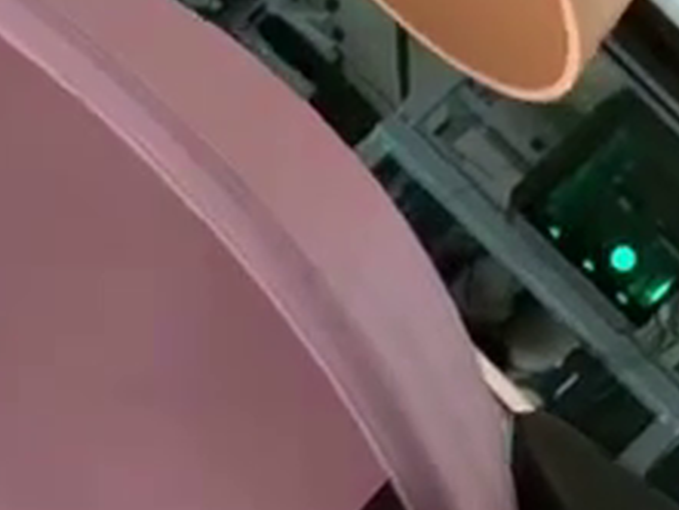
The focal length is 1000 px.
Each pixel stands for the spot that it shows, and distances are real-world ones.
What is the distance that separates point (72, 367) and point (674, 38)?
0.273m

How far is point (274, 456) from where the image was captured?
132 millimetres

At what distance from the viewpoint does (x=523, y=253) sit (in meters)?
2.479

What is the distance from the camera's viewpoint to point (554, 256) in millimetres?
2471

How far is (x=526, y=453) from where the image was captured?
0.301 ft

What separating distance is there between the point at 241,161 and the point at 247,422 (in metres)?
0.070

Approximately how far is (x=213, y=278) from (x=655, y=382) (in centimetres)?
259.6

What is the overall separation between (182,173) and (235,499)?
82 millimetres

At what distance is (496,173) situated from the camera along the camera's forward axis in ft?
8.683

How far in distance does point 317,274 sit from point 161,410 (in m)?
0.080

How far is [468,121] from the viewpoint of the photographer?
108.55 inches

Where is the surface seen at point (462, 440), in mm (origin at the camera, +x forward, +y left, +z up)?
(78, -10, -15)

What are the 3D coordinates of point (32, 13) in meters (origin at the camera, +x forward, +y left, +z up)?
(0.067, 0.020, 0.016)

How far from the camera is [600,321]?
2493 millimetres

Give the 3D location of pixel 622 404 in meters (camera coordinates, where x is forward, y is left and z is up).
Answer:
(2.828, -0.824, -0.433)

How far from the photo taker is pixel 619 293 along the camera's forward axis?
2.448 m

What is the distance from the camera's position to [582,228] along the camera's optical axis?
8.049 ft

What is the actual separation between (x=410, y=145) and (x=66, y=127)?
2499 millimetres
